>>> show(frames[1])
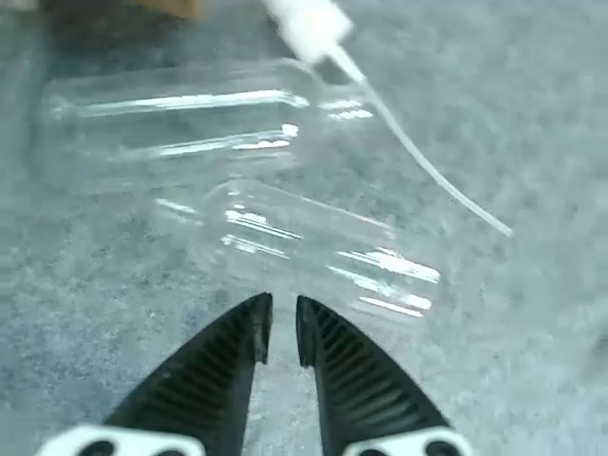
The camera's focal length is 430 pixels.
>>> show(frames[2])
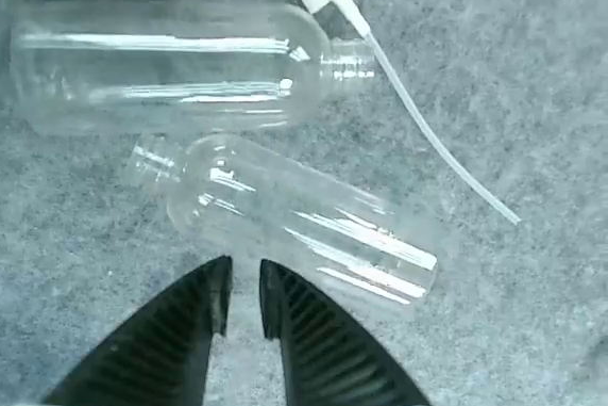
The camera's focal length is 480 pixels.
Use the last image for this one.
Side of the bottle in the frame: left.
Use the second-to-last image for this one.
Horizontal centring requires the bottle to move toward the right.
